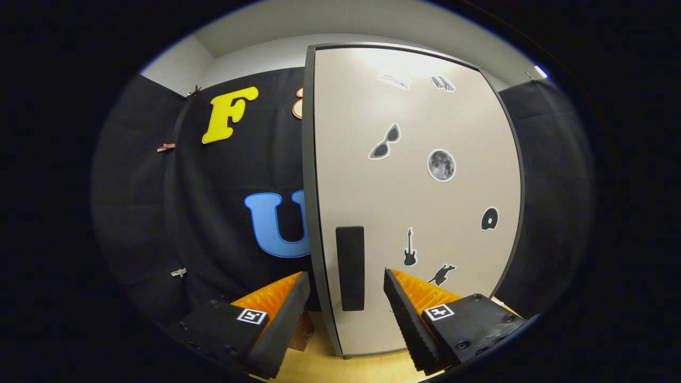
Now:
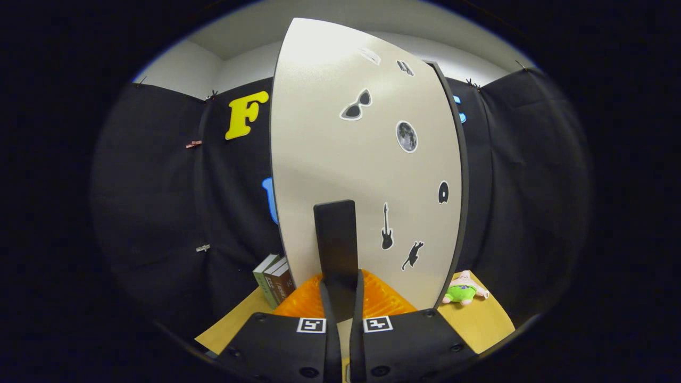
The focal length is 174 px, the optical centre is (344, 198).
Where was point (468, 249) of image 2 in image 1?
hidden
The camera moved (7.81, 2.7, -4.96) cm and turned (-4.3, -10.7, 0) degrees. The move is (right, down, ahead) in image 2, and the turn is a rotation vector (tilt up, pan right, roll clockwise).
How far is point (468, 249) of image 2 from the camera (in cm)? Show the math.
In image 1: hidden, so can't triangulate
Estimated depth ≈ 66.0 cm
